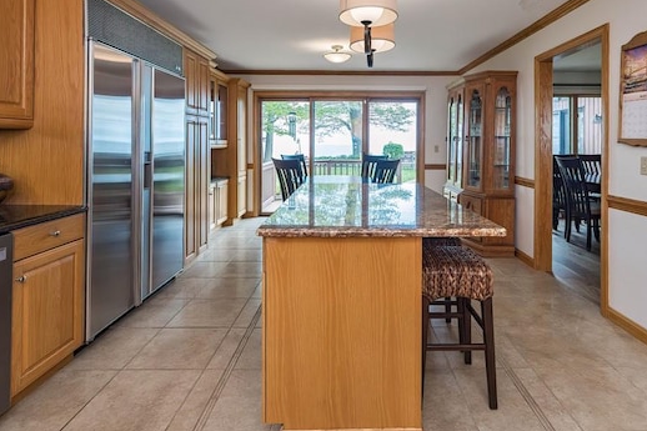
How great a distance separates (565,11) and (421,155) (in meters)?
3.74

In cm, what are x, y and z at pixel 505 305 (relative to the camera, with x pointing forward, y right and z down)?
(342, 138, 68)

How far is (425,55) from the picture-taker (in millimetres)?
5875

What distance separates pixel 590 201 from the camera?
5086 millimetres

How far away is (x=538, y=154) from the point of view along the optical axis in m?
4.35

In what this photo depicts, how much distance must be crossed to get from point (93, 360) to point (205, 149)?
2.72m

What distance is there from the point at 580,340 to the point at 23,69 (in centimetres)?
359

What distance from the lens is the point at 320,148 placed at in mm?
7609

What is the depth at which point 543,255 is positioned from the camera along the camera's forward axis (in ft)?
14.3

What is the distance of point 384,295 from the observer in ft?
5.72

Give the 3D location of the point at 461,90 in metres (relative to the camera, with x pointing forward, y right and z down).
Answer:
(5.64, 1.74, -1.58)

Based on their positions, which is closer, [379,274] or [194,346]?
[379,274]

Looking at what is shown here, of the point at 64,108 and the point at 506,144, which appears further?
the point at 506,144

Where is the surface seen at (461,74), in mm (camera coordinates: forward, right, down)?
(6958, 2156, -2205)

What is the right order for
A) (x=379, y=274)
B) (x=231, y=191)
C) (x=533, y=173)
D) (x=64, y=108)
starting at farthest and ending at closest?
1. (x=231, y=191)
2. (x=533, y=173)
3. (x=64, y=108)
4. (x=379, y=274)

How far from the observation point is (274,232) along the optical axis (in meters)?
1.67

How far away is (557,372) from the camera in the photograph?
2383 millimetres

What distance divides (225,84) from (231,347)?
4871 mm

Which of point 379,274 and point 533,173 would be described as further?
point 533,173

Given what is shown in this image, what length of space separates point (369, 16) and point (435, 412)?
7.03ft

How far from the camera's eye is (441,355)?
2.63 meters

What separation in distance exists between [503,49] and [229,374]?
15.4 ft

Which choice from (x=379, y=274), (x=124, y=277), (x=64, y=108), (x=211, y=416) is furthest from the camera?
(x=124, y=277)
